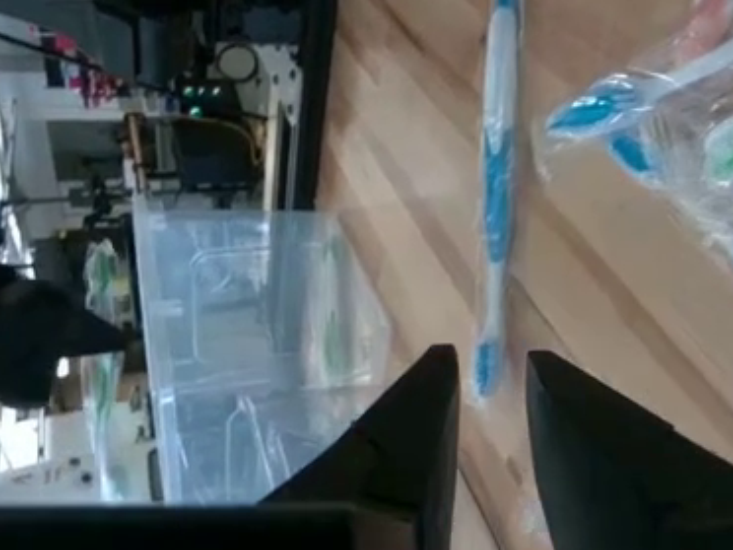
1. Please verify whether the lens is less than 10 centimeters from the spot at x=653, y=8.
no
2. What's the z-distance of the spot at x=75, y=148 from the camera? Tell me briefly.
I'd estimate 439.9 centimeters.
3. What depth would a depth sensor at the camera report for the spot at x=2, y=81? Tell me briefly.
Roughly 425.2 centimeters from the viewpoint.
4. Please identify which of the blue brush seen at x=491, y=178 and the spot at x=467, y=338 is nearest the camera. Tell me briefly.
Pretty sure it's the blue brush seen at x=491, y=178.
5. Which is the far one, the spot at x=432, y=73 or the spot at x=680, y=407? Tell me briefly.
The spot at x=432, y=73 lies farther out.
